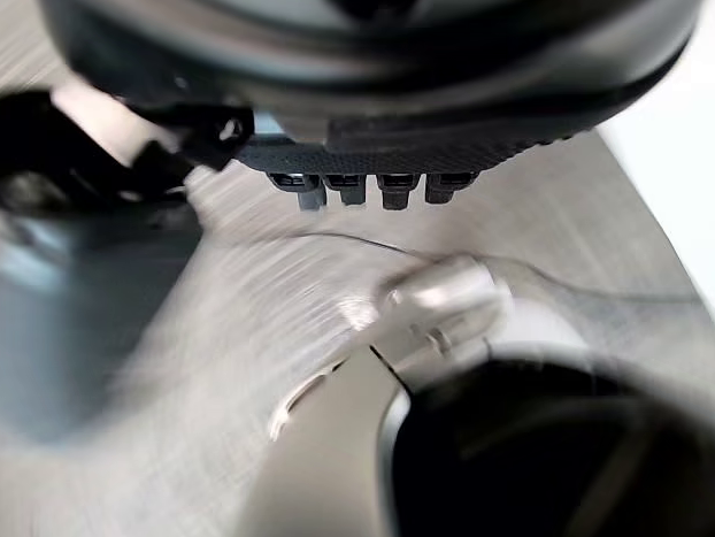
**Question:** is the camera less than 3 centimeters away from the spot at pixel (432, 121)
Answer yes or no.
**Answer:** No.

**Question:** So how much further back is the spot at pixel (274, 208) than the spot at pixel (507, 78), then?
**Answer:** 53.3 centimeters behind.

**Question:** Estimate how far from the lens the spot at pixel (691, 283) is.
**Answer:** That's 50.8 centimeters.

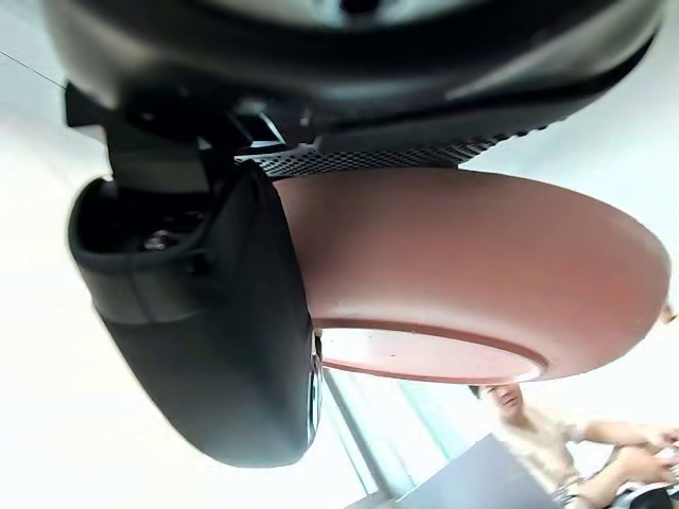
**Question:** is the camera less than 5 centimeters away from the spot at pixel (555, 198)
Answer yes or no.
**Answer:** No.

**Question:** So how much further back is the spot at pixel (613, 423) than the spot at pixel (302, 153), then?
**Answer:** 102.6 centimeters behind.

**Question:** Estimate how far from the lens the spot at pixel (266, 349) is.
**Answer:** That's 5.5 centimeters.

